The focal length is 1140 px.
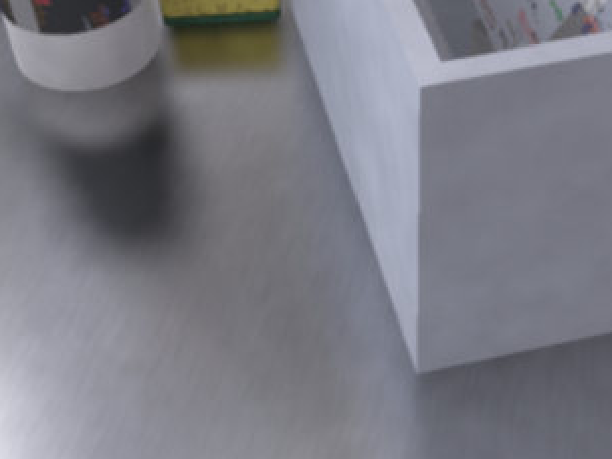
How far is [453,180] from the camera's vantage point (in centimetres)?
44.3

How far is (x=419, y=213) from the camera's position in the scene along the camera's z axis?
45.2cm

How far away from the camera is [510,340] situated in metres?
0.525

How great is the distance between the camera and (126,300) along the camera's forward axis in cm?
57.2

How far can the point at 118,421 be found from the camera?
52.2cm

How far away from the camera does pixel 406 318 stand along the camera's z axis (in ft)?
1.727

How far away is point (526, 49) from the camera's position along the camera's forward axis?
417 millimetres

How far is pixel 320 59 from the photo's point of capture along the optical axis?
0.646 m

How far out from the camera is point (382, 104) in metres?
0.483
